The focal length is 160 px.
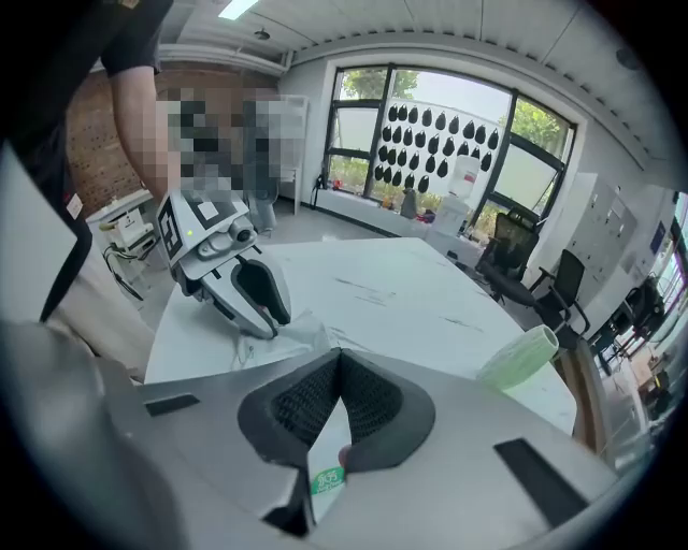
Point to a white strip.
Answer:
(321, 473)

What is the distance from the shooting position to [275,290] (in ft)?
0.648

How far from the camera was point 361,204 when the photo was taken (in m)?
2.402

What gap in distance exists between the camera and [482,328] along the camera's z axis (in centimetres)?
27.8

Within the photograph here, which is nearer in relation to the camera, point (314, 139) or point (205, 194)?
point (205, 194)

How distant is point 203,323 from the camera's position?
0.192 m

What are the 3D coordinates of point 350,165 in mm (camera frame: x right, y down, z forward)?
(114, -1849, 2515)

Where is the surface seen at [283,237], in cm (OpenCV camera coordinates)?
(-80.9, -45.3, 203.8)

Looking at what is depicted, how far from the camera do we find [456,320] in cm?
28.8

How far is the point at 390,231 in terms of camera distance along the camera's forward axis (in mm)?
2341

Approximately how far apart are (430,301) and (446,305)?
0.042m

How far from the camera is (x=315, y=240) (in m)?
2.095

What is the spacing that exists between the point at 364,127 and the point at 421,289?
2.914 meters

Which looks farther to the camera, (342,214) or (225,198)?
(342,214)

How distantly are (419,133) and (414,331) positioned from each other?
2.683m

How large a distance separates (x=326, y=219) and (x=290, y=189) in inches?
41.93

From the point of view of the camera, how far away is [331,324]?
0.246 m

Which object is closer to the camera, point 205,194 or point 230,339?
point 205,194
